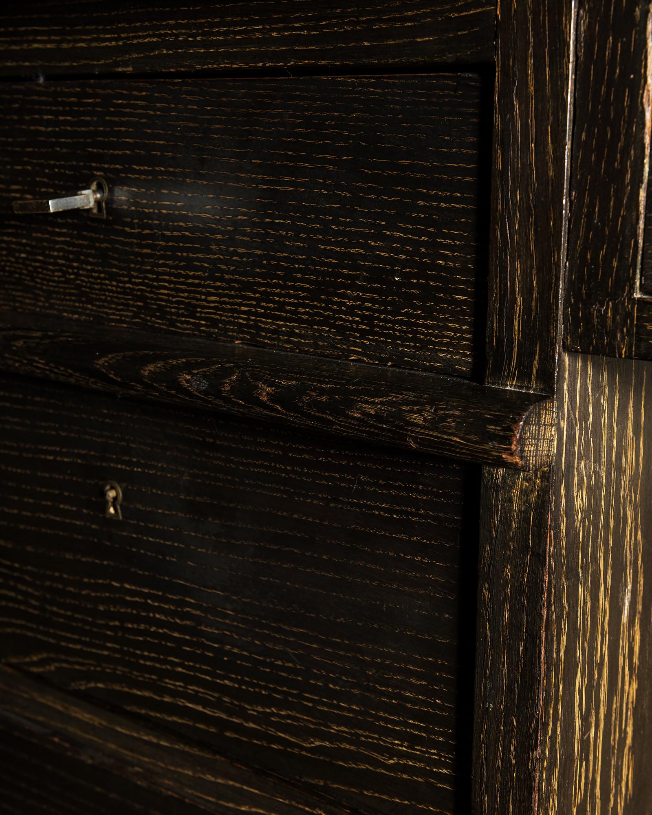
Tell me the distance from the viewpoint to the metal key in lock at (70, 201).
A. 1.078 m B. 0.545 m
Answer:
B. 0.545 m
